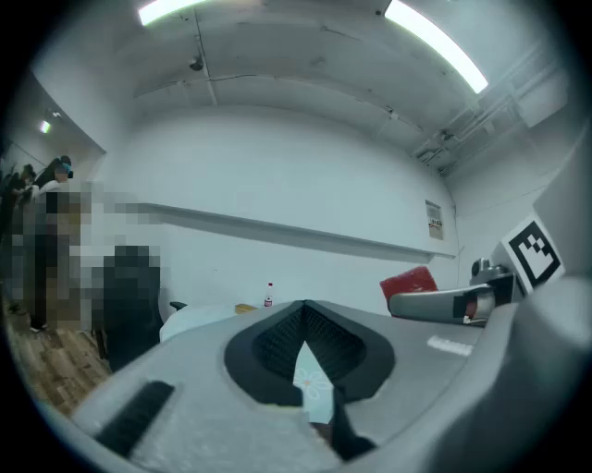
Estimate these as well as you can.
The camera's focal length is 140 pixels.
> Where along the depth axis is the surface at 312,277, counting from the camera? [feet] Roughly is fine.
around 4 ft
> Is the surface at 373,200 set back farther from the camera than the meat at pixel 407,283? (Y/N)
Y
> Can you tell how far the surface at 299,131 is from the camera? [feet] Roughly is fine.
around 5 ft
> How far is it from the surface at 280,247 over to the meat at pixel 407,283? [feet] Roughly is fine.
around 4 ft
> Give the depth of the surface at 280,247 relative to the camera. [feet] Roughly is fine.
around 4 ft
